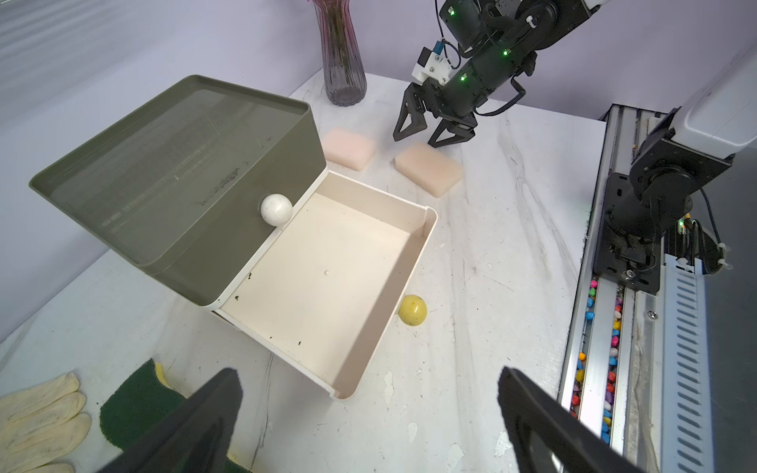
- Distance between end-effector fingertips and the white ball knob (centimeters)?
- The white ball knob is 18.8 cm away.
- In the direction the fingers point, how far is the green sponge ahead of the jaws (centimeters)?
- 13.7 cm along the approach axis.
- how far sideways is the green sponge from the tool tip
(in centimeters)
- Roughly 27.4 cm to the left.
